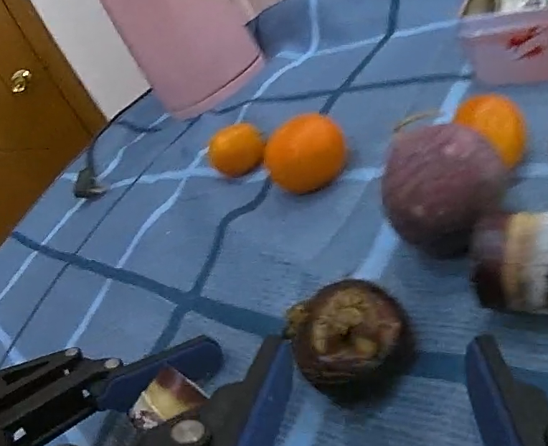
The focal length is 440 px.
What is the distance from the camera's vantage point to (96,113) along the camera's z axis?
114.6 centimetres

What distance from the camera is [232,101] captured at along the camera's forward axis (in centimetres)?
45.9

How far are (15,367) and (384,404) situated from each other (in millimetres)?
171

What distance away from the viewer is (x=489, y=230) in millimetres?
124

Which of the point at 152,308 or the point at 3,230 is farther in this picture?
the point at 3,230

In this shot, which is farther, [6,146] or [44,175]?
[44,175]

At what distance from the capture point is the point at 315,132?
0.780 ft

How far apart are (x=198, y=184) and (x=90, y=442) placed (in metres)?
0.20

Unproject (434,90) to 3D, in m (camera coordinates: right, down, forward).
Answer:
(0.104, -0.090, 0.270)

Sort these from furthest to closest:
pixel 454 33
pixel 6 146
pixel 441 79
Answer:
pixel 6 146 → pixel 454 33 → pixel 441 79

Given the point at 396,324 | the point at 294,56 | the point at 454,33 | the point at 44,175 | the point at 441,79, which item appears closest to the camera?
the point at 396,324

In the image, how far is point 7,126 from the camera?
1004 millimetres

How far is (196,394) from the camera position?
0.15m

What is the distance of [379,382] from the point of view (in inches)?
5.63

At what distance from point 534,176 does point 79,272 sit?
13.53 inches

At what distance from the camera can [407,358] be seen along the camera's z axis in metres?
0.14

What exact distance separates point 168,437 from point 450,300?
115 millimetres

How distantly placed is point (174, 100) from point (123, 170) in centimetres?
10.0

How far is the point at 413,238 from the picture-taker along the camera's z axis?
0.15 meters

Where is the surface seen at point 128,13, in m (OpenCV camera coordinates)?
(-0.175, -0.230, 0.436)

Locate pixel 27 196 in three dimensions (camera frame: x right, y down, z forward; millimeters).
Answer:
(-685, -75, 1071)

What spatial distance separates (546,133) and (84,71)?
1.19 m
